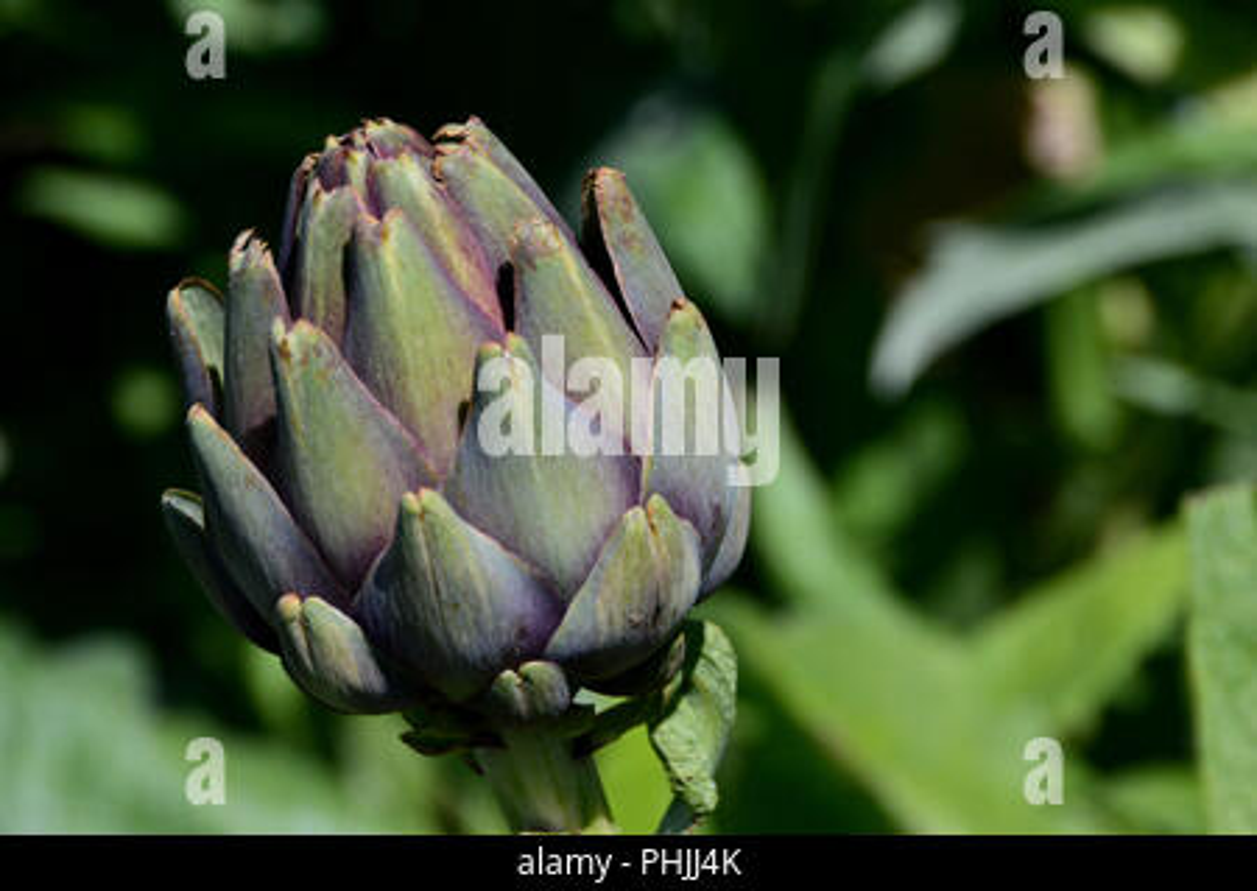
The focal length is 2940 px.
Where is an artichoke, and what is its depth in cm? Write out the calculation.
Position in the image: (409, 459)
Edges: (331, 141), (554, 710)
Size in the image = sqrt((554 - 331)^2 + (710 - 141)^2) = 611 px
Actual size ≈ 9.9 cm
Distance = focal length * actual size / size in the image = 2940 * 9.9 / 611 = 47.6 cm
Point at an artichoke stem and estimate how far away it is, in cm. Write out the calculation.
Position in the image: (546, 783)
Edges: (476, 749), (615, 830)
Size in the image = sqrt((615 - 476)^2 + (830 - 749)^2) = 161 px
Actual size ≈ 2.8 cm
Distance = focal length * actual size / size in the image = 2940 * 2.8 / 161 = 51.1 cm
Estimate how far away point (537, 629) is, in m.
0.474
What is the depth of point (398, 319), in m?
0.467
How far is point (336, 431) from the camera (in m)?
0.465
